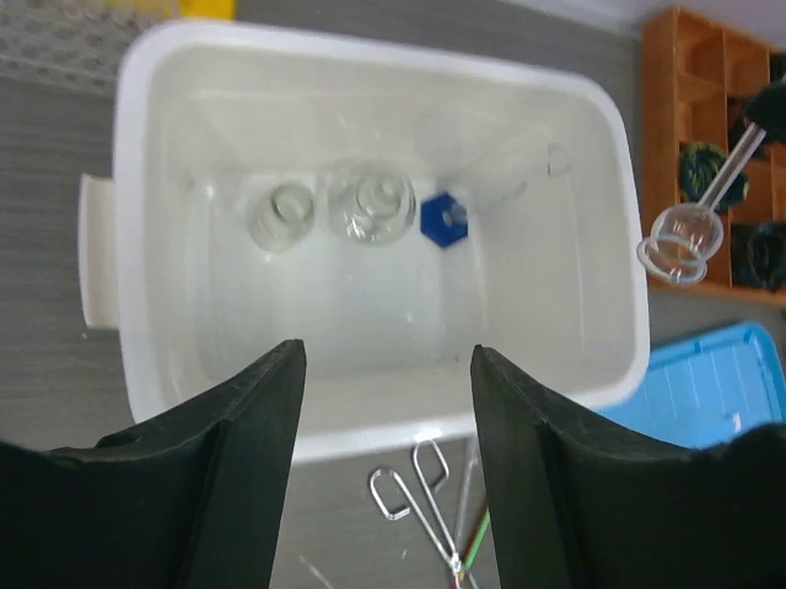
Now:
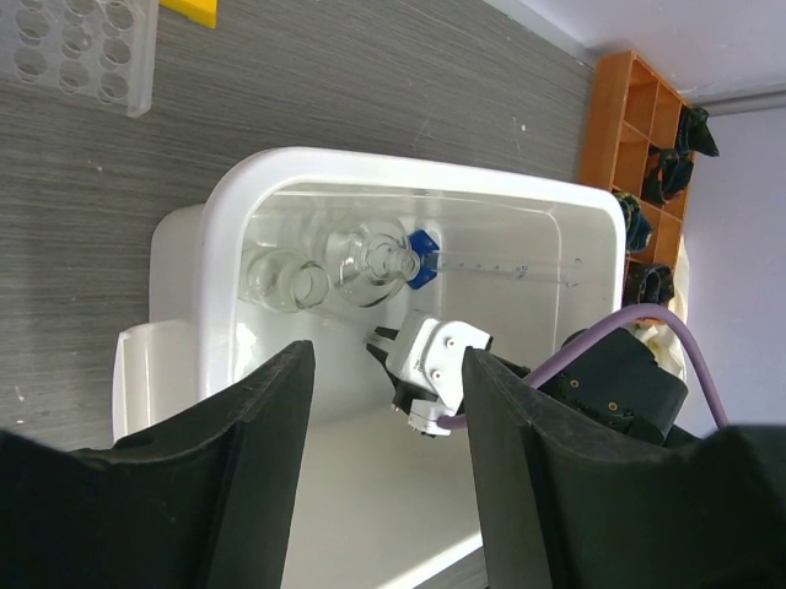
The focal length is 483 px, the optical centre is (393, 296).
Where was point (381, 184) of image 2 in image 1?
[283, 52]
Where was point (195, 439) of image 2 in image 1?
on the gripper
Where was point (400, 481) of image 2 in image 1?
[400, 395]
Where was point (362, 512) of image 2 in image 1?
[345, 406]
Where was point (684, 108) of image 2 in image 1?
[774, 56]
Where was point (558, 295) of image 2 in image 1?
[572, 209]
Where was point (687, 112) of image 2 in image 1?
[780, 56]
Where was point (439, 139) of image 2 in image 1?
hidden
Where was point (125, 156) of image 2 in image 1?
hidden
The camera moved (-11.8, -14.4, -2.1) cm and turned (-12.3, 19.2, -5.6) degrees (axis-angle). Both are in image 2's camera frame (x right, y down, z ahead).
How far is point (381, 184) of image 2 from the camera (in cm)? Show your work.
Same point in image 1: (283, 52)
Lens distortion: small
Without the rotation = (283, 52) rotated by (12.3, -19.2, 5.6) degrees = (94, -175)
Disparity in y = -175 - 184 = -359 px
Pixels from centre = -175 - 296 = -471 px
Depth = (focal length · move down - pixels from centre · move ahead) / disparity = (483 · (-14.4) - (-471) · (-2.1)) / (-359) = (-6955.2 - 989.1) / (-359) = -7944.3 / (-359) = 22.1 cm
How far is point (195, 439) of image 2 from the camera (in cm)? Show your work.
Same point in image 1: it moves with the camera, so can't triangulate
Depth ≈ 7.3 cm
